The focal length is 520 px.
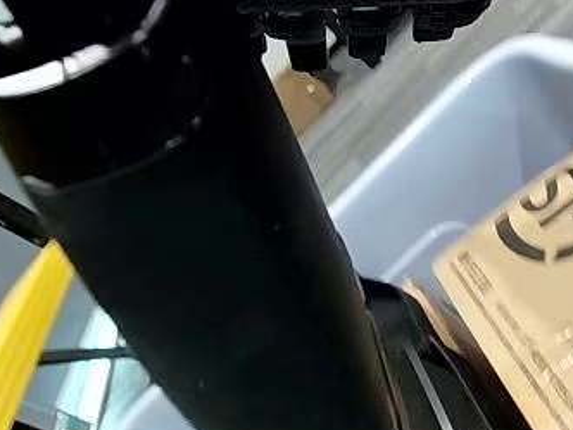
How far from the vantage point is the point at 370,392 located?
91mm

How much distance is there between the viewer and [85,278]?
0.233ft

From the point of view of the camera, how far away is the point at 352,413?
91mm

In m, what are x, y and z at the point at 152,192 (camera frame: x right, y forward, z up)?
(-0.016, 0.065, 0.003)

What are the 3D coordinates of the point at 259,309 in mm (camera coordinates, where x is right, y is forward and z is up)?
(-4, 76, -14)

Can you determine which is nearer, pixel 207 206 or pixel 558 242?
pixel 207 206

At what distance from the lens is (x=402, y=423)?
104mm

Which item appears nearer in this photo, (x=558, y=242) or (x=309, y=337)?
(x=309, y=337)

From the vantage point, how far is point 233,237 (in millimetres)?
70

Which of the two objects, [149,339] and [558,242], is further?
[558,242]

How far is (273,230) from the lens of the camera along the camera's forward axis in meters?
0.07

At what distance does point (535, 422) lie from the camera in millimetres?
288

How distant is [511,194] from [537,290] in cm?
12.6

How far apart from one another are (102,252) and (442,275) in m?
0.37

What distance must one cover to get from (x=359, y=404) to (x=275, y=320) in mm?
26

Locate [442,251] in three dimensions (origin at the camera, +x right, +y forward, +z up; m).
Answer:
(0.139, 0.458, -0.032)

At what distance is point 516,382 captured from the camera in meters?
0.31

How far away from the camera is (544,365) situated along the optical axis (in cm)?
30.4

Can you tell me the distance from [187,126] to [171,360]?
3.6cm
